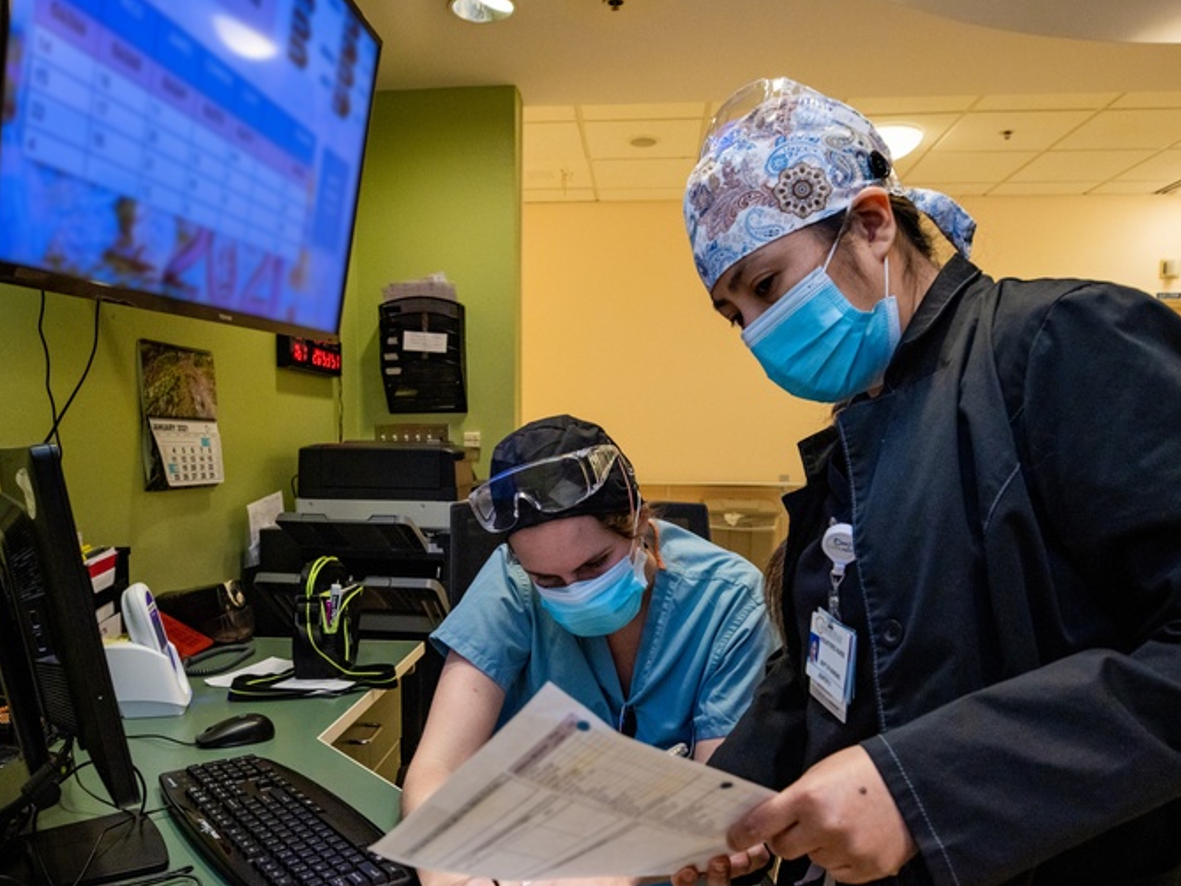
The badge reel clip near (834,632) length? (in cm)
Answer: 14.8 centimetres
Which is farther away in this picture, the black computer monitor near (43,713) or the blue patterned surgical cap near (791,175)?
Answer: The black computer monitor
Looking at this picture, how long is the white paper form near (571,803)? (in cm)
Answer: 25.1 centimetres
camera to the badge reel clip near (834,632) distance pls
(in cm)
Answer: 81.1 centimetres
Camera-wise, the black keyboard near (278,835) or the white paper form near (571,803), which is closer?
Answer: The white paper form
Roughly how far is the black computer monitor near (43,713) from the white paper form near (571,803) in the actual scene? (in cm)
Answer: 62.6 centimetres
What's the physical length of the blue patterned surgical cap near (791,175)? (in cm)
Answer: 23.6 centimetres
